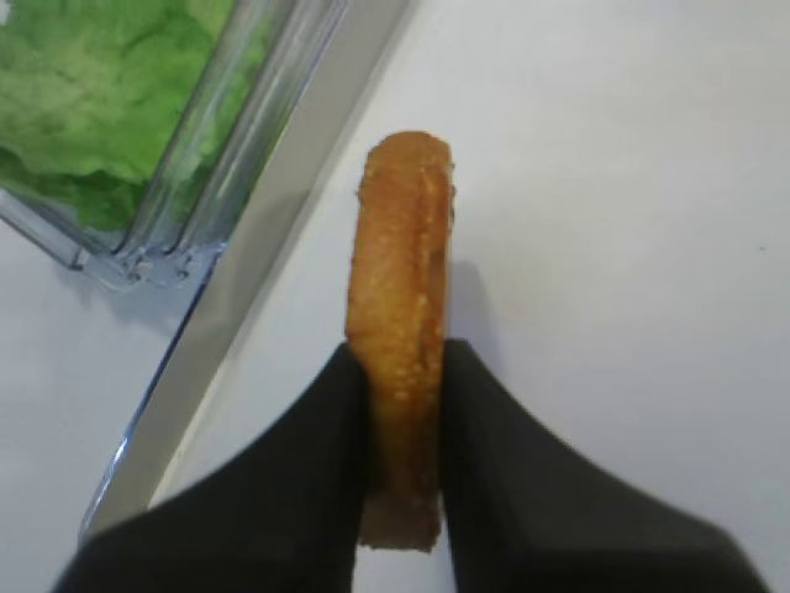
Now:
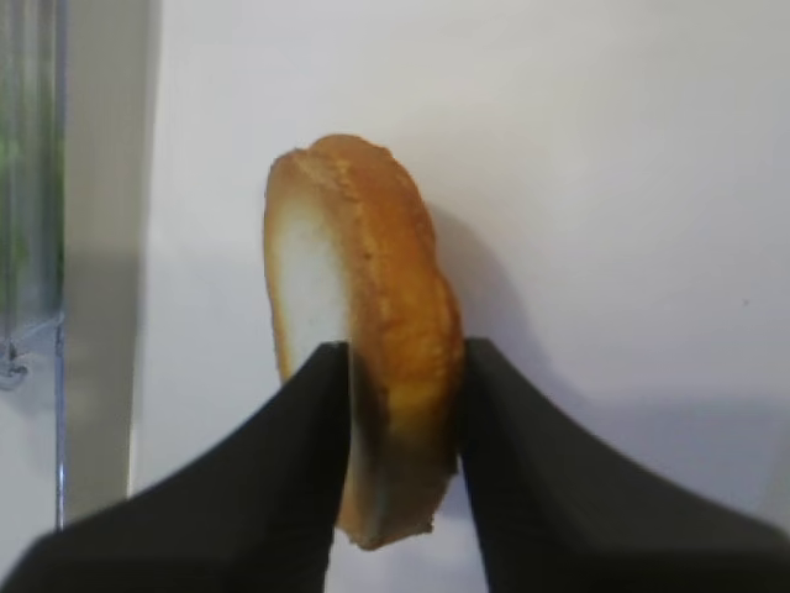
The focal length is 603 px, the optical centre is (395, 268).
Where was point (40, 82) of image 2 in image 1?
[301, 51]
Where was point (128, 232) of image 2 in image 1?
[303, 196]
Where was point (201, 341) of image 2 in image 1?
[327, 308]
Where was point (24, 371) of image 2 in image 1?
[185, 275]
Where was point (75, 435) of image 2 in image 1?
[182, 351]
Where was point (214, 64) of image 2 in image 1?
[438, 88]
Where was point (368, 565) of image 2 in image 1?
[400, 558]
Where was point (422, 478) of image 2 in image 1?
moved
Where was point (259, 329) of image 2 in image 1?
hidden
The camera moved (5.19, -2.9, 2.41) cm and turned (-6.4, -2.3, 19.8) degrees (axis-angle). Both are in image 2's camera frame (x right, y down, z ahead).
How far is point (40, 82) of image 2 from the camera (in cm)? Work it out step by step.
Same point in image 1: (301, 51)
Lens distortion: small
With the camera's turn undone = (301, 51) rotated by (6.4, 2.3, -19.8) degrees = (240, 18)
Parallax in x = 240 - 40 = 200 px
Pixels from centre = 240 - 395 = -155 px
Depth = (focal length * move right - pixels from centre * move ahead) / parallax = (603 * 5.19 - (-155) * 2.41) / 200 = (3129.57 - (-373.55)) / 200 = 3503.12 / 200 = 17.5 cm
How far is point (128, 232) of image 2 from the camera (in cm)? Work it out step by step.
Same point in image 1: (303, 196)
Lens distortion: small
With the camera's turn undone = (303, 196) rotated by (6.4, 2.3, -19.8) degrees = (295, 160)
Parallax in x = 295 - 128 = 167 px
Pixels from centre = 295 - 395 = -100 px
Depth = (focal length * move right - pixels from centre * move ahead) / parallax = (603 * 5.19 - (-100) * 2.41) / 167 = (3129.57 - (-241)) / 167 = 3370.57 / 167 = 20.2 cm
